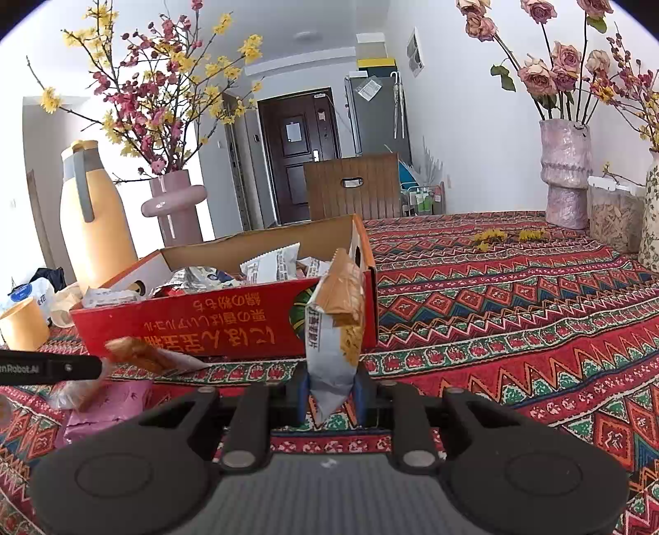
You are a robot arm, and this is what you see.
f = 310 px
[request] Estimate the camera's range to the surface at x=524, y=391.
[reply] 17.1 centimeters, roughly.
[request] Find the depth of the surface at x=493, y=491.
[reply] About 4.1 centimeters.
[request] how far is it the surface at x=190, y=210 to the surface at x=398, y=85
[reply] Roughly 287.0 centimeters in a straight line.
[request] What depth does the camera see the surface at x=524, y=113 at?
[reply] The camera is 75.4 centimeters from the surface at x=524, y=113.
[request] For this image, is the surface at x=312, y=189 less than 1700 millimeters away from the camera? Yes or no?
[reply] yes
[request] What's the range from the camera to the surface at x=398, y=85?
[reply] 246.2 centimeters.
